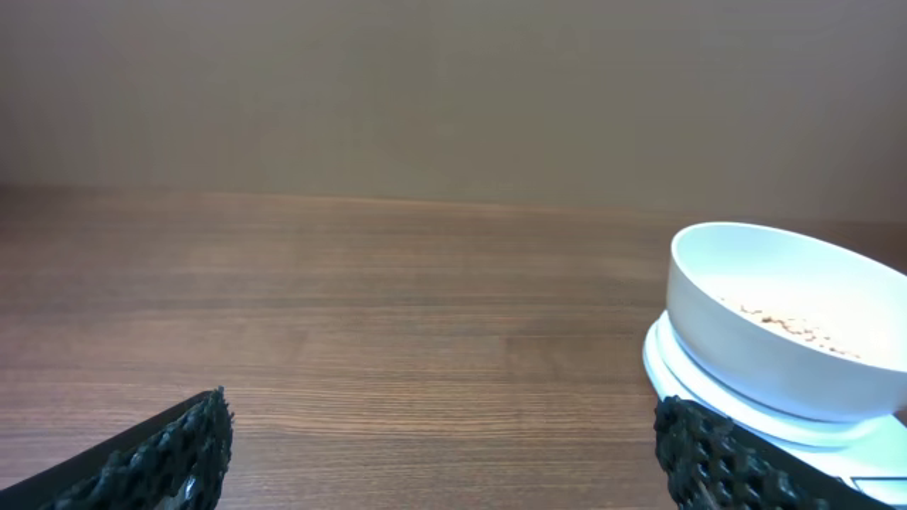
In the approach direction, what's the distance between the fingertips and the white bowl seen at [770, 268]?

about 26 centimeters

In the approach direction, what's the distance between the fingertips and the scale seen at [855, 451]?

about 13 centimeters

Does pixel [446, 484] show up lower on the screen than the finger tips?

yes

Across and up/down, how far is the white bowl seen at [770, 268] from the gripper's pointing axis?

right: 25 centimeters, down: 10 centimeters

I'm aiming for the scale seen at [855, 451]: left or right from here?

right

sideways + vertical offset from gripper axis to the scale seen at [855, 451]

right: 24 centimeters, down: 16 centimeters

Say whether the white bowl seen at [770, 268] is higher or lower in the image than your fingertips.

higher

